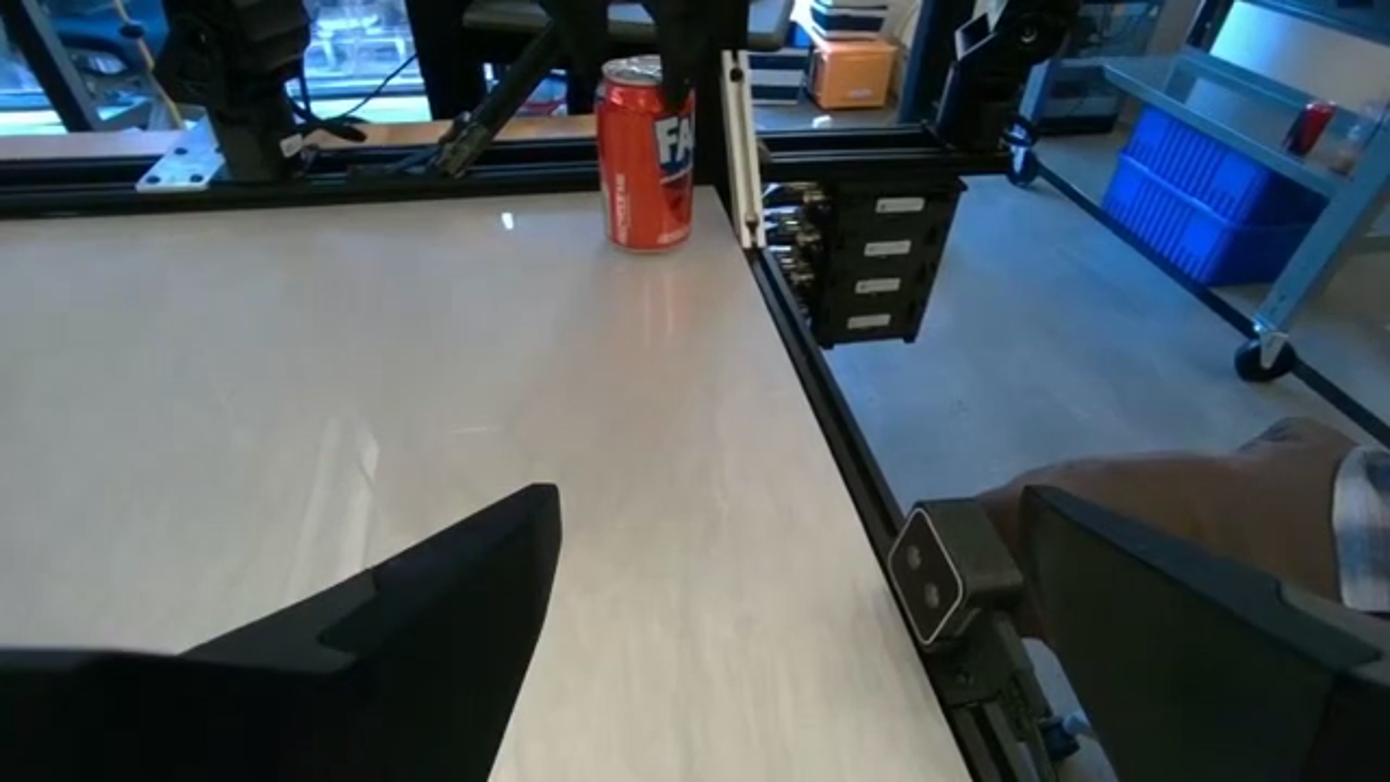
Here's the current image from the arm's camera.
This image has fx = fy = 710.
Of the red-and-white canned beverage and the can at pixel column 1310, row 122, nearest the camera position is the red-and-white canned beverage.
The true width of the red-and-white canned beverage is 2.5in.
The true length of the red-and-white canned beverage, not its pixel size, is 5.0in.
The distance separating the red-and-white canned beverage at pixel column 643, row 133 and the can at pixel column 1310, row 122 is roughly 85.2in.
